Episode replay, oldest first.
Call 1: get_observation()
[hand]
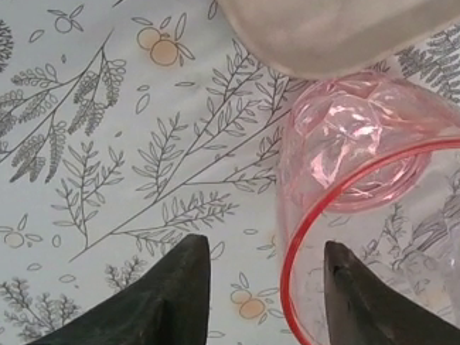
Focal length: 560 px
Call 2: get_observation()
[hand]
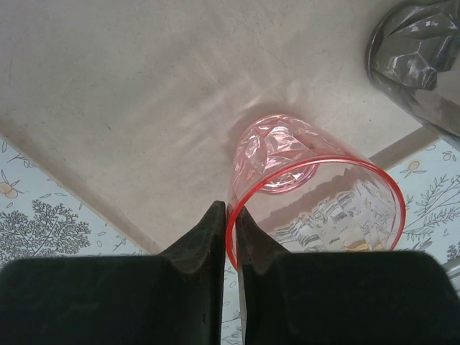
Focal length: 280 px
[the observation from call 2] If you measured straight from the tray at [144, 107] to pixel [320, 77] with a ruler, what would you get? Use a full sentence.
The estimated distance from pixel [320, 77] to the tray at [144, 107] is 0.118 m.

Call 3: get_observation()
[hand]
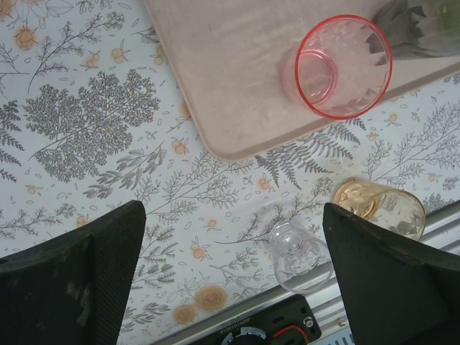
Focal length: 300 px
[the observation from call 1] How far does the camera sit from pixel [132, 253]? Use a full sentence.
From the lens, pixel [132, 253] is about 0.251 m away.

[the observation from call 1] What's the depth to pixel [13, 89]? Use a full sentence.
The picture puts pixel [13, 89] at a depth of 0.213 m.

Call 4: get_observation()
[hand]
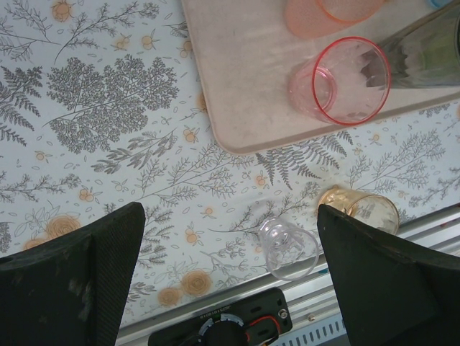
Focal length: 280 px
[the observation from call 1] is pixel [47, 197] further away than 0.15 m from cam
yes

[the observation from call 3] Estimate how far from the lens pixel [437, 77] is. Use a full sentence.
Pixel [437, 77] is at a depth of 0.347 m.

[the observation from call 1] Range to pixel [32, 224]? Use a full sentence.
The distance from the camera to pixel [32, 224] is 0.241 m.

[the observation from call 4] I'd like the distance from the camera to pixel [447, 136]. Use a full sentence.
The camera sees pixel [447, 136] at a depth of 0.405 m.

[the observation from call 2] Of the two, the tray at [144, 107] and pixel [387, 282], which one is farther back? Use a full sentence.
Given the tray at [144, 107] and pixel [387, 282], the farther one from the lens is the tray at [144, 107].

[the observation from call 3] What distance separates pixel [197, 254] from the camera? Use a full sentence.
The range from the camera to pixel [197, 254] is 0.371 m.

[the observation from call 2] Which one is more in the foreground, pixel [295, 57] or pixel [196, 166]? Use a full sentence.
Between pixel [295, 57] and pixel [196, 166], the one closer to the camera is pixel [295, 57].

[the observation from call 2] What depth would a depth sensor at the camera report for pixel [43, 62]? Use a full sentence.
The picture puts pixel [43, 62] at a depth of 0.169 m.

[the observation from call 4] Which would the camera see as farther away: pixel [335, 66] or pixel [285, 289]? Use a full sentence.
Of pixel [335, 66] and pixel [285, 289], the camera is farther from pixel [285, 289].

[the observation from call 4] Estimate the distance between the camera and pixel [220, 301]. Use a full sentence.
The picture puts pixel [220, 301] at a depth of 0.395 m.

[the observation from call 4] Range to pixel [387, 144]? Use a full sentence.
Looking through the camera, pixel [387, 144] is about 0.392 m away.

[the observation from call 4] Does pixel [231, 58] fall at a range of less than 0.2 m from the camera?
no

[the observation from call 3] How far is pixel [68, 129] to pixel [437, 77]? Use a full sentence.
Measured point to point, pixel [68, 129] and pixel [437, 77] are 0.428 m apart.

